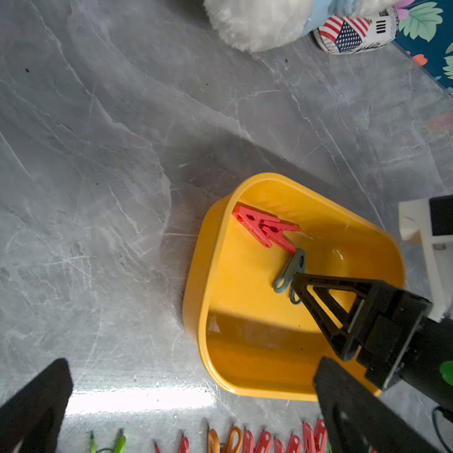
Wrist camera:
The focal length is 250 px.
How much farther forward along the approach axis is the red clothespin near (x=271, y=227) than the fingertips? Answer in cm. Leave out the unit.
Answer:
17.8
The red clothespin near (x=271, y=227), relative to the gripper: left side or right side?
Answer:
right
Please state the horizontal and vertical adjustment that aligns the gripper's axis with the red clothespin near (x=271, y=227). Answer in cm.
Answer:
right: 7.7; down: 3.3
